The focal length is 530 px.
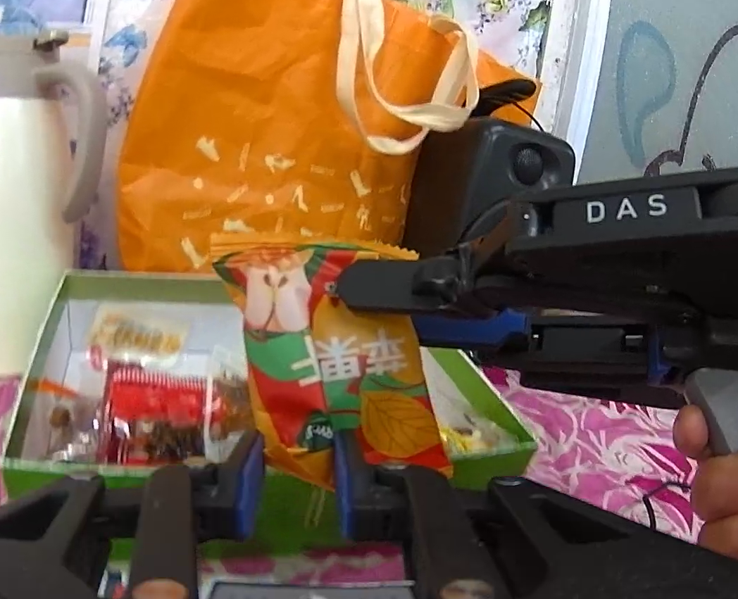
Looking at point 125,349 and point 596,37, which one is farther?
point 596,37

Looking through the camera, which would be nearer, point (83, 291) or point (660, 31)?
point (83, 291)

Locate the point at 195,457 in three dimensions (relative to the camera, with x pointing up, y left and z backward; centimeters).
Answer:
(-7.7, 8.3, -23.7)

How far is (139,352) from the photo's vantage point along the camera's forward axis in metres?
0.26

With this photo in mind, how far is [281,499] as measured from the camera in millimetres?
224

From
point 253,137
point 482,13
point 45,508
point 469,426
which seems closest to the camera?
point 45,508

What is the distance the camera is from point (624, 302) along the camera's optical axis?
12.7cm

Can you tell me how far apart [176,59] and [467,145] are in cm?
24.2

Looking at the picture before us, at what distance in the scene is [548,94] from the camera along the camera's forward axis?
576mm

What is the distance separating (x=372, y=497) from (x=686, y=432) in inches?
3.70

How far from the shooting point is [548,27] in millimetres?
541

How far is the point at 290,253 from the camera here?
169 mm

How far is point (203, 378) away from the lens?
0.27 m

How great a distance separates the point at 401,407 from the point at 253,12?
30.6 centimetres

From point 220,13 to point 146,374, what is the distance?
24.4 cm

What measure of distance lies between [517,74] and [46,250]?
18.28 inches

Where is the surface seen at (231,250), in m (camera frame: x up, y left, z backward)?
(0.016, 0.045, -0.169)

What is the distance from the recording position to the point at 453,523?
0.258 feet

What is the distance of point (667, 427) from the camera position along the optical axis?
1.464ft

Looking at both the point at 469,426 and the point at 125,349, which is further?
the point at 469,426

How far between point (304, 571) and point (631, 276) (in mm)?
211

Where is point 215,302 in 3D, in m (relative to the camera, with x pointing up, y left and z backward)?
(-0.002, 0.116, -0.386)

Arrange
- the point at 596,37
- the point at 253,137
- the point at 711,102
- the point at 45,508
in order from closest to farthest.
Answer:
the point at 45,508 → the point at 253,137 → the point at 596,37 → the point at 711,102
